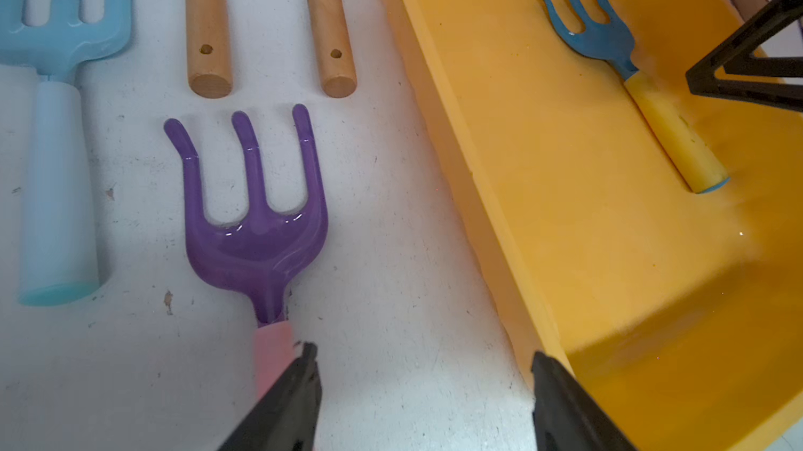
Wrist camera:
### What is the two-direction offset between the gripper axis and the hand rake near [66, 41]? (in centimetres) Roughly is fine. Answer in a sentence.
Shift 20 centimetres left and 6 centimetres up.

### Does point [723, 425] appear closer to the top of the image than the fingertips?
No.

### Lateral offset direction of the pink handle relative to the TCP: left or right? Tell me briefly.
Easy: left.

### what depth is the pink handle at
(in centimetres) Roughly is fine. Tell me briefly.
Close to 17 centimetres.

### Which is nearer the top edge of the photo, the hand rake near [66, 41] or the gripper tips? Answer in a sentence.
The hand rake near [66, 41] is closer to the top edge than the gripper tips.

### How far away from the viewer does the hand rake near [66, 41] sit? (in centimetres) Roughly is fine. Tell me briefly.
20 centimetres from the camera.

